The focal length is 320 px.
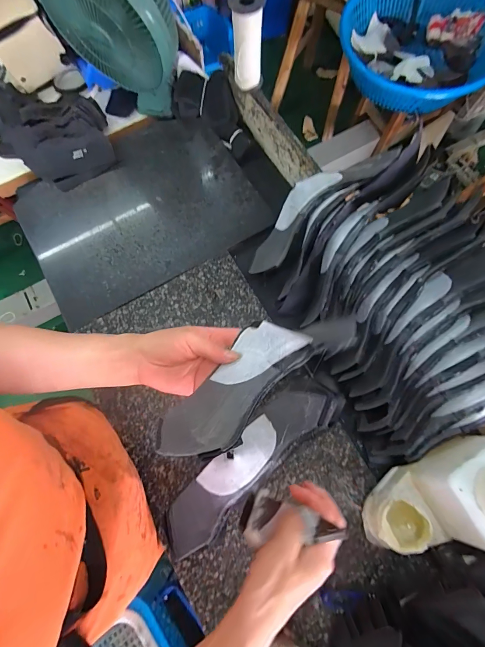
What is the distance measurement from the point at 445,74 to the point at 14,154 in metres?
1.414

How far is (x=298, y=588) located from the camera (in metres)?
0.283

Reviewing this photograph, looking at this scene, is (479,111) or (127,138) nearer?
(127,138)

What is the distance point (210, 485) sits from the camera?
0.501 metres

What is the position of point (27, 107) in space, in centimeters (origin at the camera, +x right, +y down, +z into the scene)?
(-48.0, -48.0, 69.3)

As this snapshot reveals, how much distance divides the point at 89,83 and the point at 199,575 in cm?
102.7

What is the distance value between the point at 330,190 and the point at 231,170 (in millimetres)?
244

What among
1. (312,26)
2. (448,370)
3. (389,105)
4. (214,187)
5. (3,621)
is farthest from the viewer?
(312,26)

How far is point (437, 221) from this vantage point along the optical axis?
486 millimetres

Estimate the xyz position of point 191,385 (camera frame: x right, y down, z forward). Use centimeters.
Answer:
(-5.7, 6.8, 35.0)

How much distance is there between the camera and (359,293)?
0.532m

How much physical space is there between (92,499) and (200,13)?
7.439 ft

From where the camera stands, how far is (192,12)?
5.572 ft

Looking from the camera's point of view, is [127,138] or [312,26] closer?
[127,138]

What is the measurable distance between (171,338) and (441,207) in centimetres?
44.7

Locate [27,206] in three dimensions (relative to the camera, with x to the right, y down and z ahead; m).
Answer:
(-0.466, -0.254, 0.676)

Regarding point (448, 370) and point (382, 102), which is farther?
point (382, 102)

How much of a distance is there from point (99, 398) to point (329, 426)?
0.406 meters

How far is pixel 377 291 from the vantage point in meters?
0.522

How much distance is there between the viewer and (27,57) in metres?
0.699

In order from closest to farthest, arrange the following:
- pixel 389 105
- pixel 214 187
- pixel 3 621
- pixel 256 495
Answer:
pixel 3 621, pixel 256 495, pixel 214 187, pixel 389 105

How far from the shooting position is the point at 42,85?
2.494 ft

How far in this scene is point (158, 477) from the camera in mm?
528
